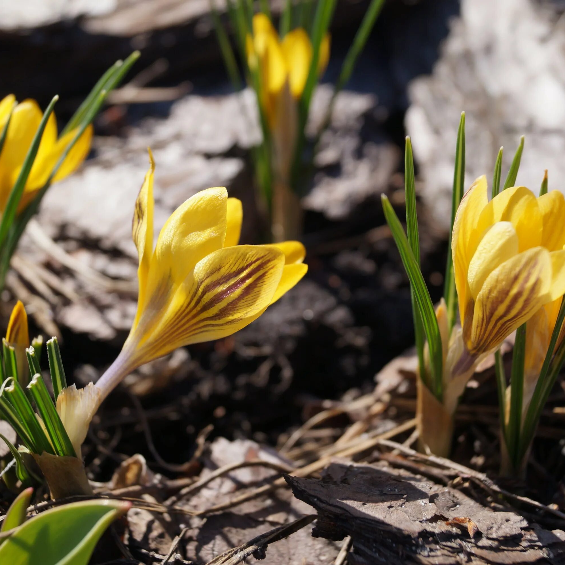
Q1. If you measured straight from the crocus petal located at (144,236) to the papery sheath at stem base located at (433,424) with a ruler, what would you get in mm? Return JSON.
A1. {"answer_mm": 103}

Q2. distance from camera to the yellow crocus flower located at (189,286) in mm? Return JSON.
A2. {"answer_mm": 189}

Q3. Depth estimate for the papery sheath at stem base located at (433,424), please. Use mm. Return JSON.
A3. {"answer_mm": 228}

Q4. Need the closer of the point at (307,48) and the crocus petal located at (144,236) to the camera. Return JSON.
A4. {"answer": "crocus petal located at (144,236)"}

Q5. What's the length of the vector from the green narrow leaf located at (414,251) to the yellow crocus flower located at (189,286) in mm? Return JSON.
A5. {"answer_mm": 60}

